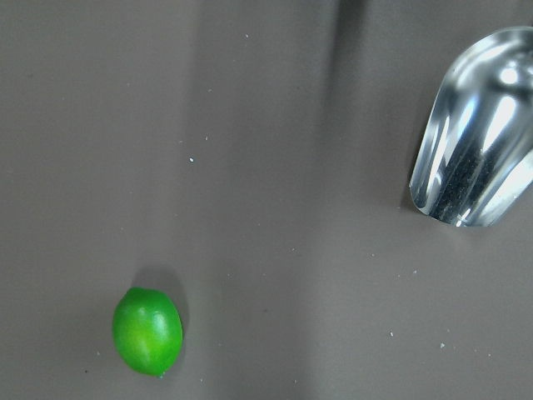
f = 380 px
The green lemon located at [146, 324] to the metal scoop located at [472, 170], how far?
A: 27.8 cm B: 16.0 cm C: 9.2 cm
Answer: A
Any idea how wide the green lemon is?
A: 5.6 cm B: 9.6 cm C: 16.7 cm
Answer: A
